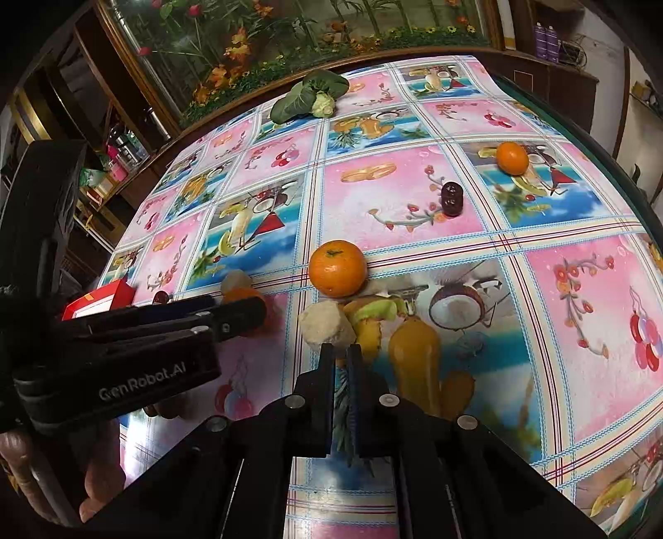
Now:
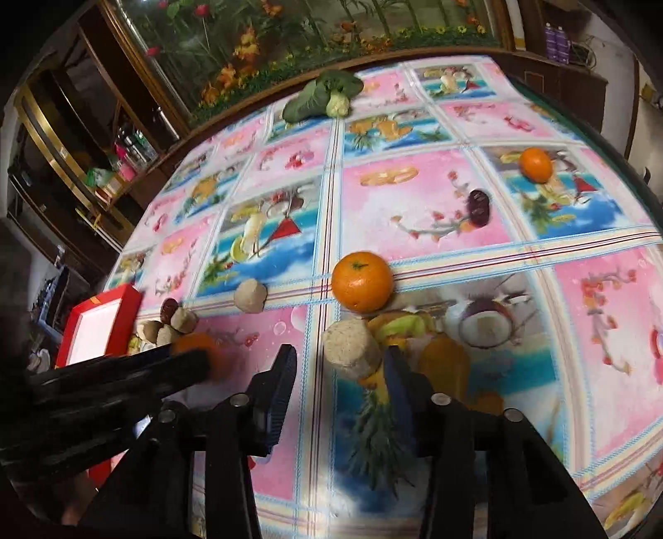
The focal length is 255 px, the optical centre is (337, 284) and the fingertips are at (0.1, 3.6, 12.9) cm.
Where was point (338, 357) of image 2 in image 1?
[313, 337]
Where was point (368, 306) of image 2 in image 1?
[342, 291]
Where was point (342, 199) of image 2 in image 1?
[323, 194]
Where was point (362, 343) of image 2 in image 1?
[336, 325]
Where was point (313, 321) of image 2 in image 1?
[293, 306]
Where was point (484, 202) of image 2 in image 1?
[457, 193]
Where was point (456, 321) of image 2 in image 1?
[427, 304]
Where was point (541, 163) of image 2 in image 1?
[517, 157]
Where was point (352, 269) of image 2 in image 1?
[327, 256]
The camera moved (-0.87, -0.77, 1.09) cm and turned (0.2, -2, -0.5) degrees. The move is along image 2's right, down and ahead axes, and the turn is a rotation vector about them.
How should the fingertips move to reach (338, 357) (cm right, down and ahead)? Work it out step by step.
In image 1: (313, 337)
Lens distortion: too large to triangulate
Depth ≈ 11.8 cm
Right of the camera = (x - centre x) · depth / focal length = (338 - 337) · 11.8 / 255 = 0.0 cm
Down from the camera = (y - centre y) · depth / focal length = (357 - 284) · 11.8 / 255 = 3.4 cm
Offset = (right, down, depth) - fingertips = (0.0, 3.4, 11.8) - (0.1, 3.6, 12.9) = (-0.1, -0.2, -1.1) cm
Between the fingers? yes
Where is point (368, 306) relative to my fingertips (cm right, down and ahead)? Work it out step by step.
In image 1: (342, 291)
Lens distortion: small
Corrected for the turn = (342, 291) rotated by (-0.2, 2, 0.5) degrees = (351, 292)
Disparity in x = 351 - 368 = -17 px
Pixels from centre = 351 - 337 = 14 px
Depth = (focal length · move right - pixels from centre · move ahead) / disparity = (255 · (-0.87) - 14 · 1.09) / (-17) = (-221.85 - 15.26) / (-17) = -237.11 / (-17) = 13.9 cm
Right of the camera = (x - centre x) · depth / focal length = (368 - 337) · 13.9 / 255 = 1.7 cm
Down from the camera = (y - centre y) · depth / focal length = (306 - 284) · 13.9 / 255 = 1.2 cm
Offset = (right, down, depth) - fingertips = (1.7, 1.2, 13.9) - (0.1, 3.6, 12.9) = (1.6, -2.4, 1.0) cm
Between the fingers? no
